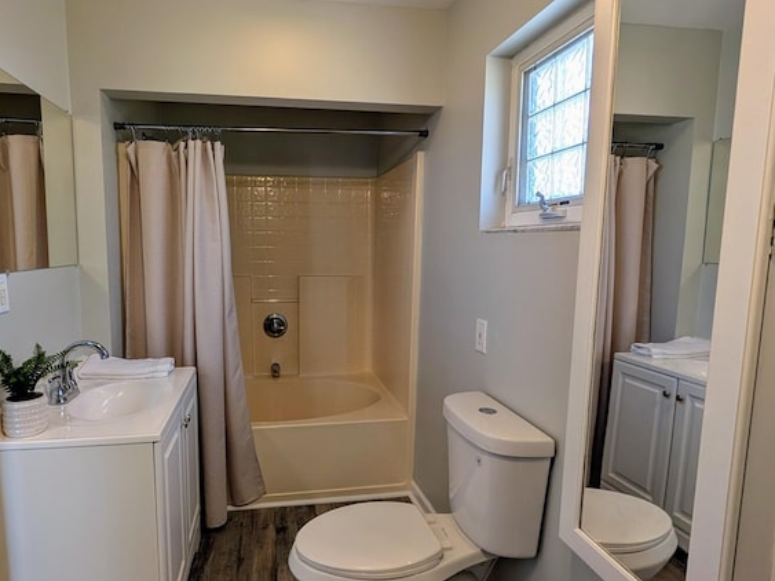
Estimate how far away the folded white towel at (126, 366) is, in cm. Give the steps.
Endpoints: (78, 367), (175, 365)
Real span ≈ 38.1 cm
Apparent span = √((175 − 78)² + (367 − 365)²) = 97 px
Focal length ≈ 490 px
Distance = focal length × real span / apparent span = 490 × 38.1 / 97 = 192.5 cm
